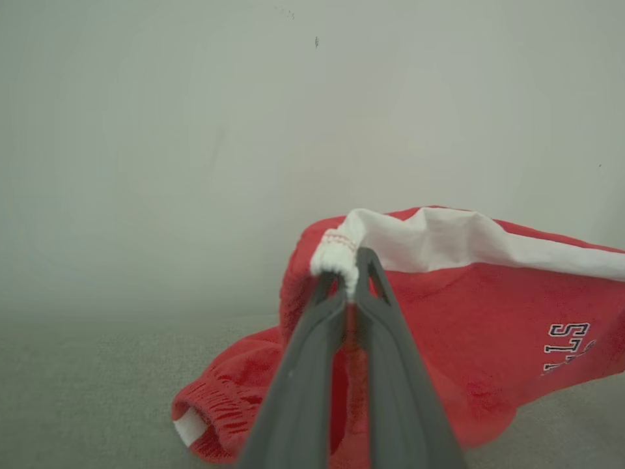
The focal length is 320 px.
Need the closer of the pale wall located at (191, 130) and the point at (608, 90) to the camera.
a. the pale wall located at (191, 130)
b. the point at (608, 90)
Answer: a. the pale wall located at (191, 130)
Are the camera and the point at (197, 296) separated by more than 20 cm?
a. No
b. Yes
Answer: b. Yes
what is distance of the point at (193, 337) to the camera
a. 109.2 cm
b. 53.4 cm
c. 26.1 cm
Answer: c. 26.1 cm
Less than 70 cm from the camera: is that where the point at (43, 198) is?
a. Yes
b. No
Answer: a. Yes
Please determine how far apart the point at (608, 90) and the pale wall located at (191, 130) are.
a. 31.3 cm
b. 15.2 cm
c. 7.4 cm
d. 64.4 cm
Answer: d. 64.4 cm
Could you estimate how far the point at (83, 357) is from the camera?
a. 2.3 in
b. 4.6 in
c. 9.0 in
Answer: c. 9.0 in
